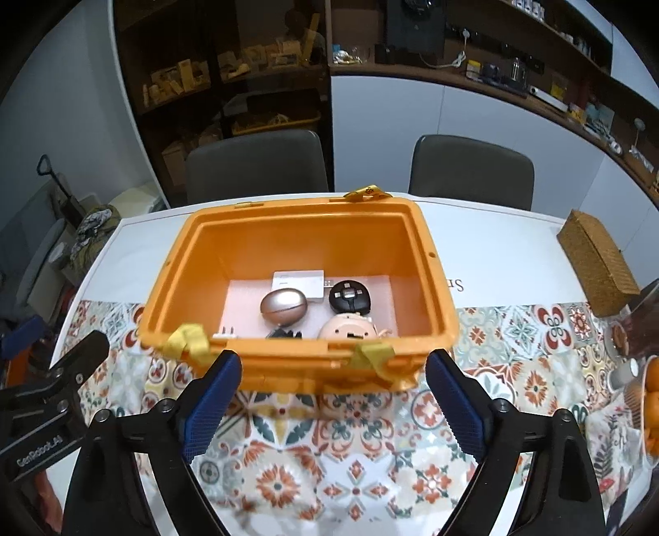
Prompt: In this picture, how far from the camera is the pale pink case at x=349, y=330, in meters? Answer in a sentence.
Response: In camera coordinates, the pale pink case at x=349, y=330 has a depth of 0.279 meters.

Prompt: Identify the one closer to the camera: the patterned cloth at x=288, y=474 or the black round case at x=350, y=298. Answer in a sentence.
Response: From the camera's viewpoint, the closer of the patterned cloth at x=288, y=474 and the black round case at x=350, y=298 is the patterned cloth.

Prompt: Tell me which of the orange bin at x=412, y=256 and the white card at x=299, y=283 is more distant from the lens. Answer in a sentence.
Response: Depth comparison of the orange bin at x=412, y=256 and the white card at x=299, y=283: the farther is the white card.

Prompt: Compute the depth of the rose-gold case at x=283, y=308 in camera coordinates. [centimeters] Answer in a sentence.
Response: Relative to the camera, the rose-gold case at x=283, y=308 sits at a depth of 31.9 centimeters.

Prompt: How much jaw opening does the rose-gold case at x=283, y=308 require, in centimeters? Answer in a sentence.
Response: The estimated width of the rose-gold case at x=283, y=308 is 6.2 centimeters.

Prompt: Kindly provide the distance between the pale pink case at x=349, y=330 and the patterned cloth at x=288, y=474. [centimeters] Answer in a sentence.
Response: The Euclidean distance from the pale pink case at x=349, y=330 to the patterned cloth at x=288, y=474 measures 19.1 centimeters.

